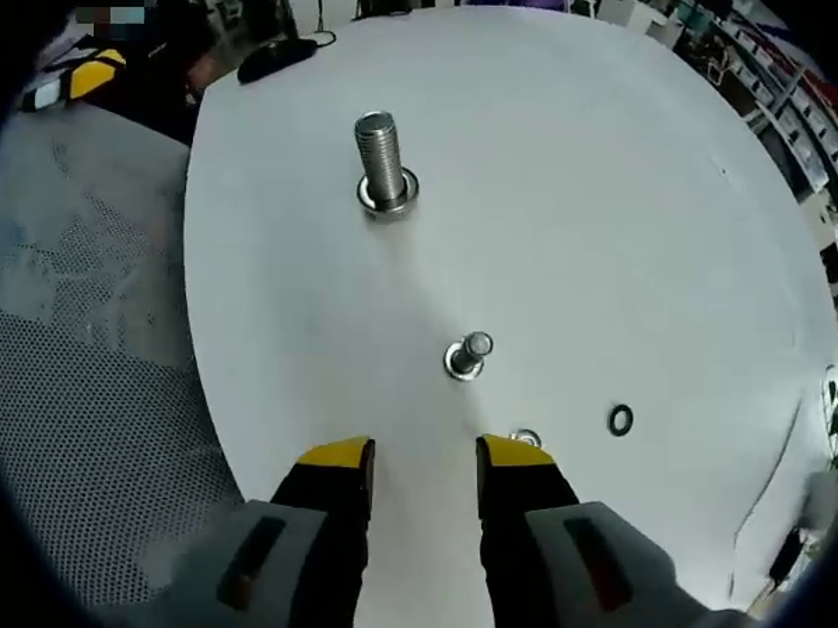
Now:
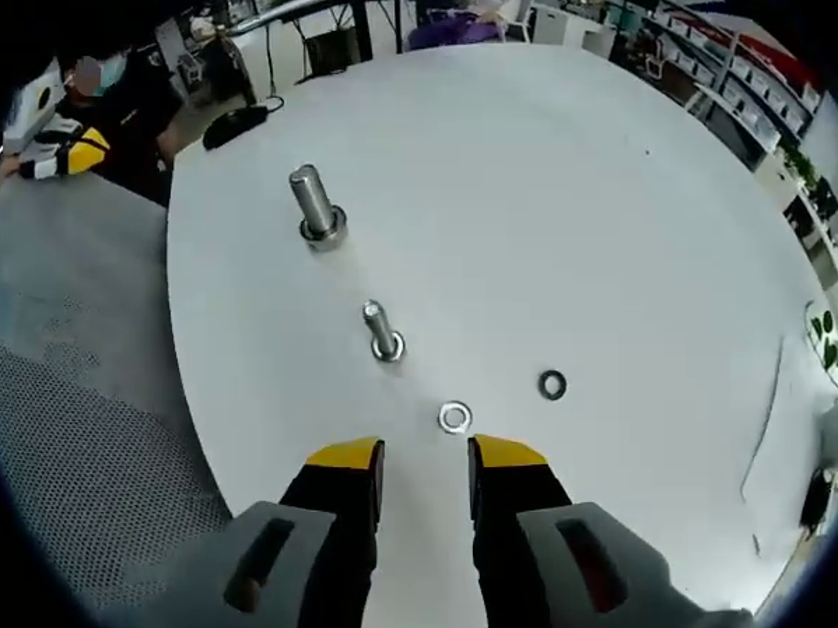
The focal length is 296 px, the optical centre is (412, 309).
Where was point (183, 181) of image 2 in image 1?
[212, 115]
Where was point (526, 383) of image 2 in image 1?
[596, 414]
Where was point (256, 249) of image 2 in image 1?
[296, 206]
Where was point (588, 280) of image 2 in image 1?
[663, 308]
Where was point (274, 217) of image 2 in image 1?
[320, 171]
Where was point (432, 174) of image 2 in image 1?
[516, 147]
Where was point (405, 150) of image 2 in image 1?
[483, 112]
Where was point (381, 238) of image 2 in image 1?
[455, 216]
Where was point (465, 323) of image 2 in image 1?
[543, 339]
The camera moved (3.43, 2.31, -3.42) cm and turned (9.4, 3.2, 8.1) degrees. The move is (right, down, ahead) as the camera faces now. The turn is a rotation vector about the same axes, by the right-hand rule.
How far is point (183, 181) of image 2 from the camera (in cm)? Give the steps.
In image 1: (212, 115)
Lens distortion: too large to triangulate
Depth by eye ≈ 29.7 cm
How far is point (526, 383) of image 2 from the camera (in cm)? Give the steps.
In image 1: (596, 414)
Lens distortion: too large to triangulate
Depth by eye ≈ 16.8 cm
